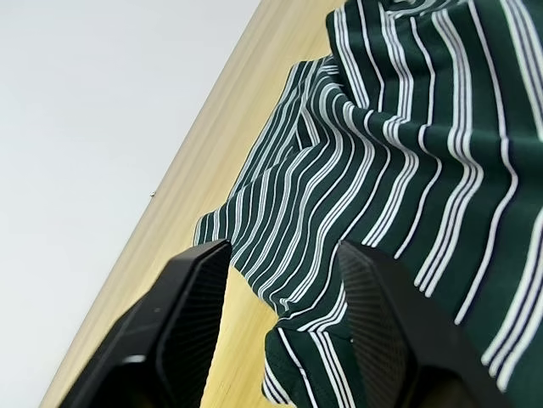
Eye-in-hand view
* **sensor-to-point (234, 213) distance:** 32.1cm
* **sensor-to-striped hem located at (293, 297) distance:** 18.9cm
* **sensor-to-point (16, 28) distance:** 52.7cm
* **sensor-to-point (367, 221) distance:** 17.4cm
